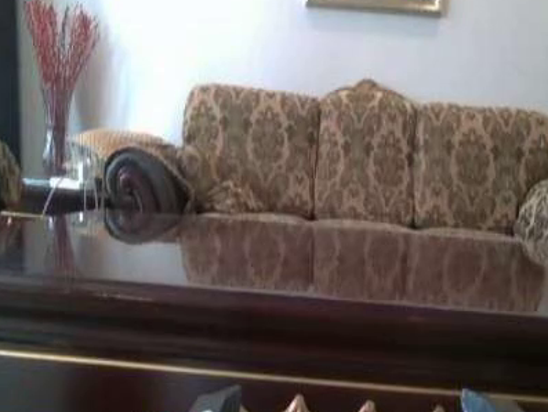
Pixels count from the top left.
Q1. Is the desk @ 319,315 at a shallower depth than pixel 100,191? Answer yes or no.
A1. yes

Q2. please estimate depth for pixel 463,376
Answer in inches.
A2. roughly 26.1in

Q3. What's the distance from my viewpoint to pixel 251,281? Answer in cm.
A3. roughly 75.9cm

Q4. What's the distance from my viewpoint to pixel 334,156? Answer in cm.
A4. roughly 245.0cm

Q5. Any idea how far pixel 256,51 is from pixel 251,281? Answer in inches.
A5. roughly 87.4in

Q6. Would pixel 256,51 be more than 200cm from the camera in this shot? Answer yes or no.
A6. yes

